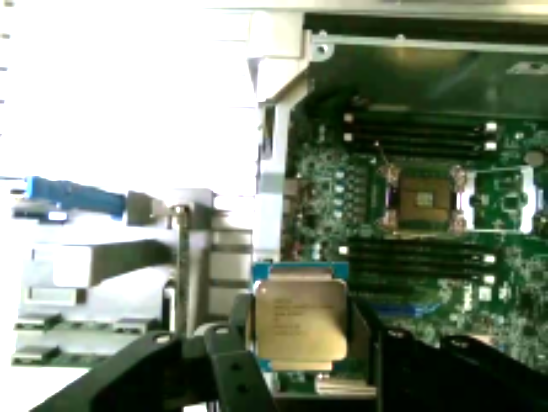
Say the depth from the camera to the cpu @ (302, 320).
Approximately 14.2 cm.

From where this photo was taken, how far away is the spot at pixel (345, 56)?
About 23.8 cm from the camera.

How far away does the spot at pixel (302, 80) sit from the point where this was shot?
Close to 23.1 cm.

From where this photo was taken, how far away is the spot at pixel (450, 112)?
I'd say 35.6 cm.

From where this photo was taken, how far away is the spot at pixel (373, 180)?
Roughly 36.2 cm from the viewpoint.

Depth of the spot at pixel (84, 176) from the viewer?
Roughly 39.4 cm.

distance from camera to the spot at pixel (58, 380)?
Maybe 37.1 cm.

